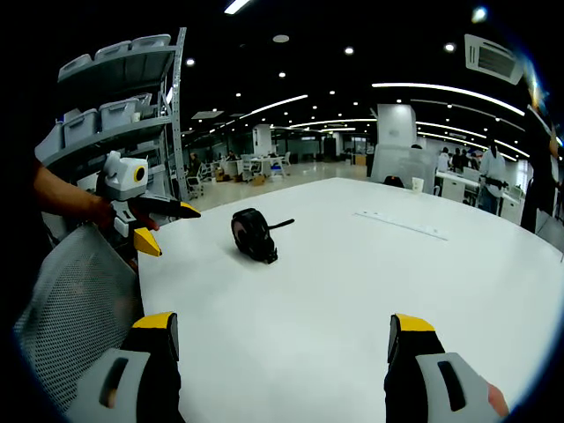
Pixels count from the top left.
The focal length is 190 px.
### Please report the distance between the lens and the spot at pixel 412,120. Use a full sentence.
The spot at pixel 412,120 is at a depth of 3.57 m.

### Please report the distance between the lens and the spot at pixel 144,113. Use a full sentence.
The spot at pixel 144,113 is at a depth of 1.37 m.

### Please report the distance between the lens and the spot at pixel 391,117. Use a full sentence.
The spot at pixel 391,117 is at a depth of 3.82 m.

